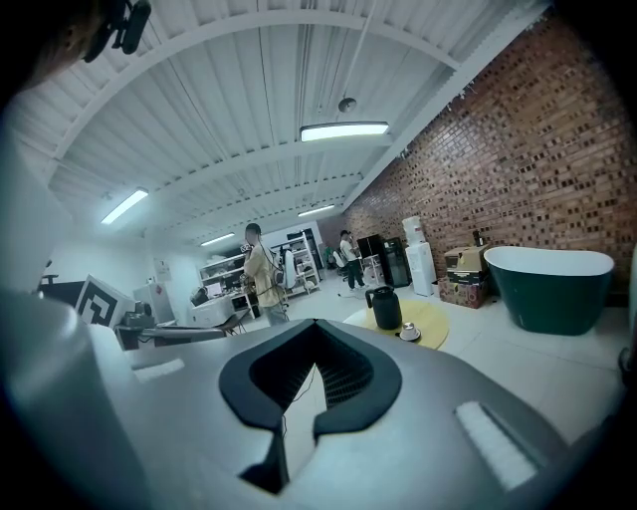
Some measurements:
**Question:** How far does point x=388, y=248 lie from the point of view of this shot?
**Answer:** 2.97 m.

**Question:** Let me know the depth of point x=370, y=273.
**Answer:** 3.83 m.

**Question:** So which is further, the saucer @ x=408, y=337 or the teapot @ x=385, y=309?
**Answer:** The teapot.

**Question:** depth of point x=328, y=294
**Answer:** 4.08 m.

